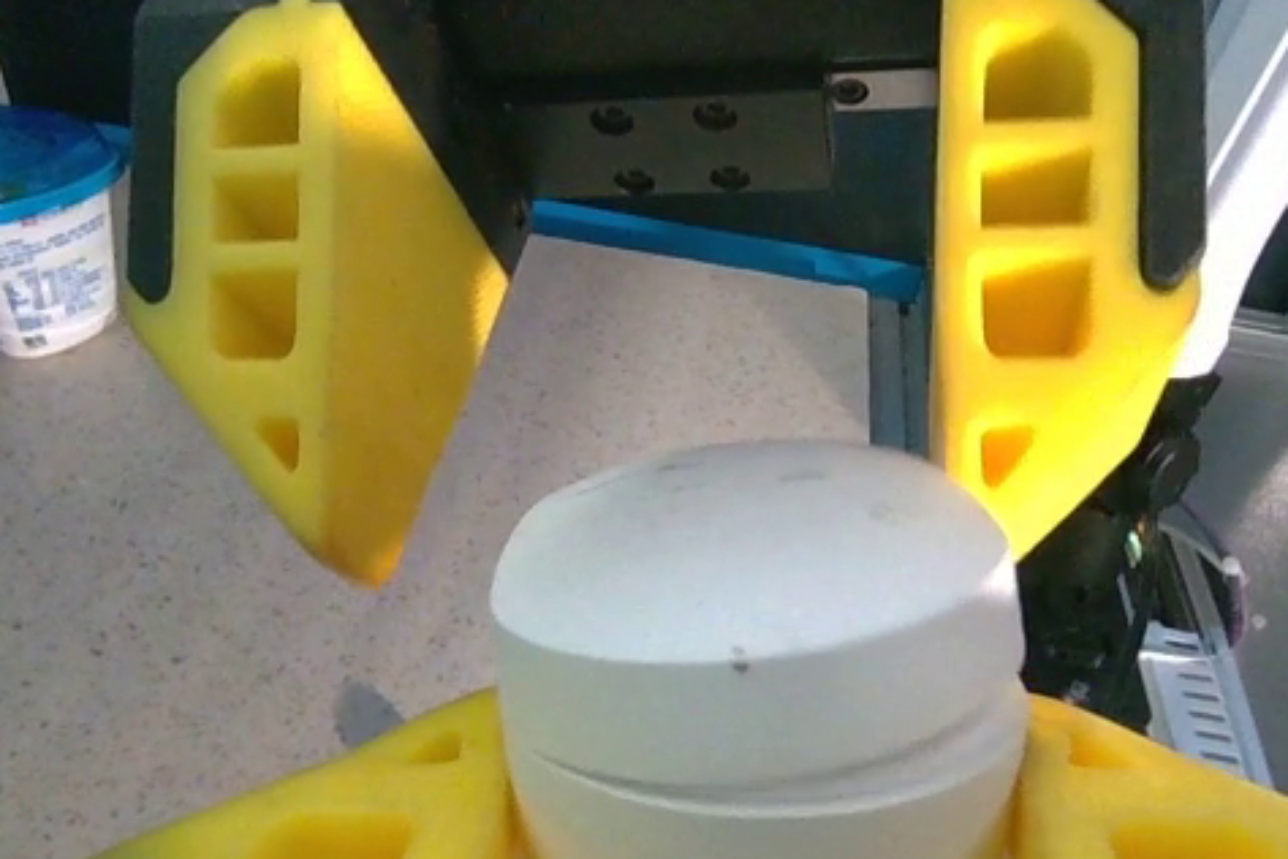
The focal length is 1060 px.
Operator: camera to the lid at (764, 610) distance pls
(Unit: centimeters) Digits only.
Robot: 6.4
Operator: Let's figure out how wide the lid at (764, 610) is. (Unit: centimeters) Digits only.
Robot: 3.4
